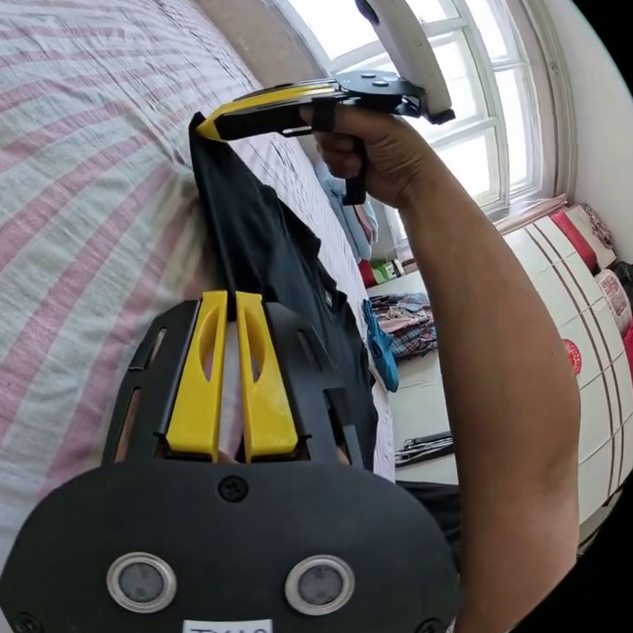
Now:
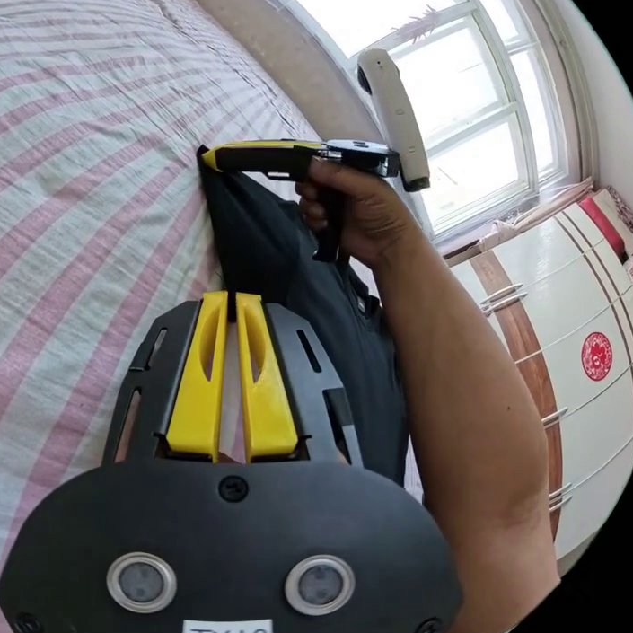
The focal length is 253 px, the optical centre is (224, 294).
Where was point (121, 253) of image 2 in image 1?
[69, 215]
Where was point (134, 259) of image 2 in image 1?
[83, 222]
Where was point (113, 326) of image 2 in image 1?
[53, 295]
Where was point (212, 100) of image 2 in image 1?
[189, 80]
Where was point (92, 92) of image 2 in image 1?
[62, 54]
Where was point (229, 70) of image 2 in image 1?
[210, 57]
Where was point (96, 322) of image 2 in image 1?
[34, 290]
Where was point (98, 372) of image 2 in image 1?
[30, 348]
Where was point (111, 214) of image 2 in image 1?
[63, 173]
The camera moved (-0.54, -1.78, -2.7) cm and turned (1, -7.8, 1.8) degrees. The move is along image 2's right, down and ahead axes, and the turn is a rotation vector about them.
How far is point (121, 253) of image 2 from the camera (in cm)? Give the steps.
In image 1: (69, 215)
Lens distortion: too large to triangulate
Depth by eye ≈ 20.5 cm
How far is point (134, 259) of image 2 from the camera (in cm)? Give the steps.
In image 1: (83, 222)
Lens distortion: too large to triangulate
Depth by eye ≈ 21.3 cm
